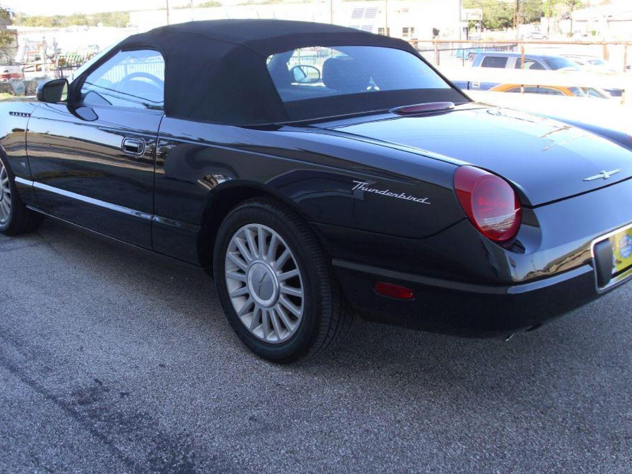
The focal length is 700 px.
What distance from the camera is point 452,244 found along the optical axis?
2507 millimetres

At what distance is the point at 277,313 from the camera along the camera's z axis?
10.4 feet

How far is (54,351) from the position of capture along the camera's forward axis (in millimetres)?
3360

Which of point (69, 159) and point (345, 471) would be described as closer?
point (345, 471)

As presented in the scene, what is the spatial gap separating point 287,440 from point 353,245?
0.79 meters

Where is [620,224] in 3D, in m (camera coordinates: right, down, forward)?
(1.23, -0.05, 2.79)

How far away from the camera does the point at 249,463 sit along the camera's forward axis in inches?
97.3

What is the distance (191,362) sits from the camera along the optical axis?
128 inches

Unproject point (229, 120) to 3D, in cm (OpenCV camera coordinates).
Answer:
(-41, -55, 329)

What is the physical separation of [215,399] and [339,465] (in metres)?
0.69

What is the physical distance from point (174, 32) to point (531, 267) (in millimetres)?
2373

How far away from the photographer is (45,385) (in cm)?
302

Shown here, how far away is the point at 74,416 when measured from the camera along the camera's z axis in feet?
9.10

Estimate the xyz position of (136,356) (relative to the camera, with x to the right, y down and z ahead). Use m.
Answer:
(-0.85, 0.57, 3.30)

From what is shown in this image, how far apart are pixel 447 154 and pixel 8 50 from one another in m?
21.3

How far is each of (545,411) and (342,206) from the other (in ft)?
3.78

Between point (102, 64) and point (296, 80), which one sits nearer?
point (296, 80)

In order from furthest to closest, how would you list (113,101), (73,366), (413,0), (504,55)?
(413,0) → (504,55) → (113,101) → (73,366)

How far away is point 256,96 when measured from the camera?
10.8ft

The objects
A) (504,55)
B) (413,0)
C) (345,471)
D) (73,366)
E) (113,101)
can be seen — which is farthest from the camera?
(413,0)

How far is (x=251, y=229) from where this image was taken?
3148 mm

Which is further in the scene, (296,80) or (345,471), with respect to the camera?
(296,80)

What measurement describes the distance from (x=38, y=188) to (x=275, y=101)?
2.11 m
